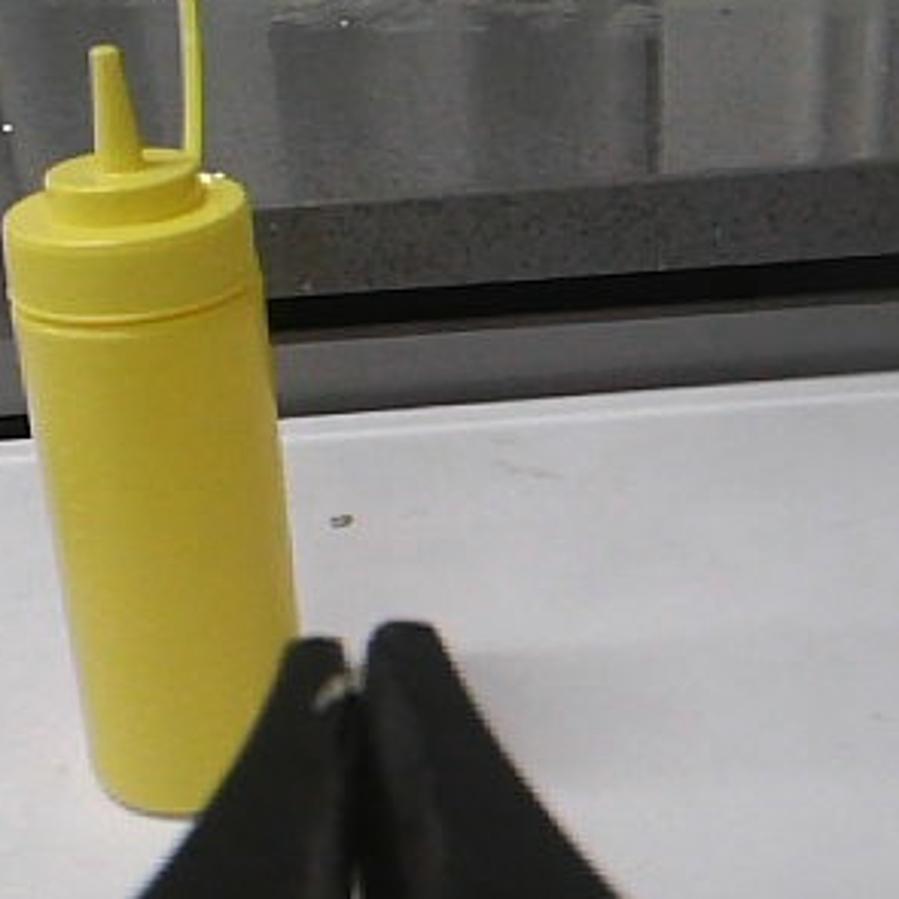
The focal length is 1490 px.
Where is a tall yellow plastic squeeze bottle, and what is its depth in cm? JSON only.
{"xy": [129, 260], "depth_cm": 33.3}
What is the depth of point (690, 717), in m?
0.41
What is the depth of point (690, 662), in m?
0.43
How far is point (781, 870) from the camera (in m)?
0.35
